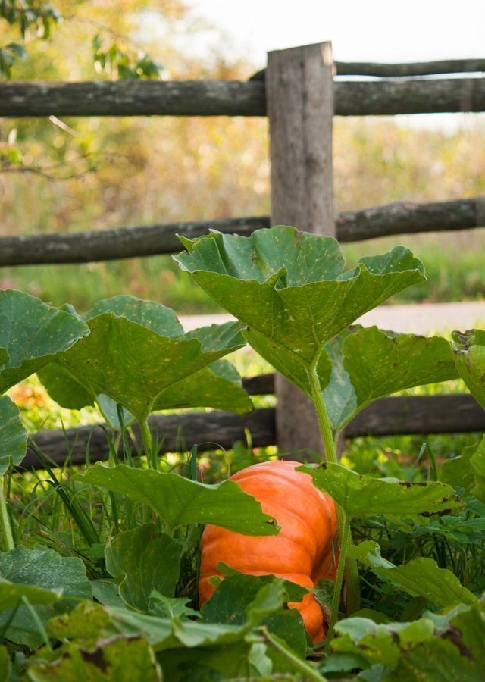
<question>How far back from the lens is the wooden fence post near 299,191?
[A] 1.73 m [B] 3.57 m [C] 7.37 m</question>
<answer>B</answer>
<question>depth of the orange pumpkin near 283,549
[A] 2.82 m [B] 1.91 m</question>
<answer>B</answer>
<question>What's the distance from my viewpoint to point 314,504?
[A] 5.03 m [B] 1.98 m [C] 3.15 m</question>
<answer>B</answer>
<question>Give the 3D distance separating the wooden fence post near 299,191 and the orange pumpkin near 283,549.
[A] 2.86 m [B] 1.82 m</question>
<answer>B</answer>
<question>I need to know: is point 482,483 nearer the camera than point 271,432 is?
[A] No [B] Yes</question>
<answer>B</answer>
